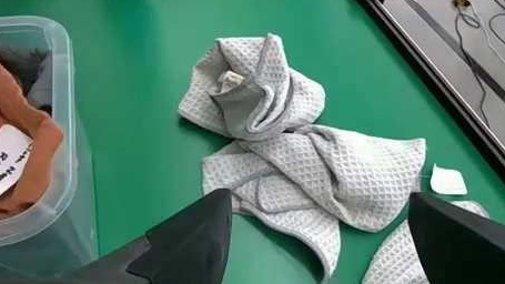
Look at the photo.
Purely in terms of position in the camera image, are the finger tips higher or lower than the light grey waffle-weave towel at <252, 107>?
lower

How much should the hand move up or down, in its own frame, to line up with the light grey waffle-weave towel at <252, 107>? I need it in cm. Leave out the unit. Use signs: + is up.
-3.9

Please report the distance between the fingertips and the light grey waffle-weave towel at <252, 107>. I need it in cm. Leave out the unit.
26.8

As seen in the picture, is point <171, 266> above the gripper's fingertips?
no

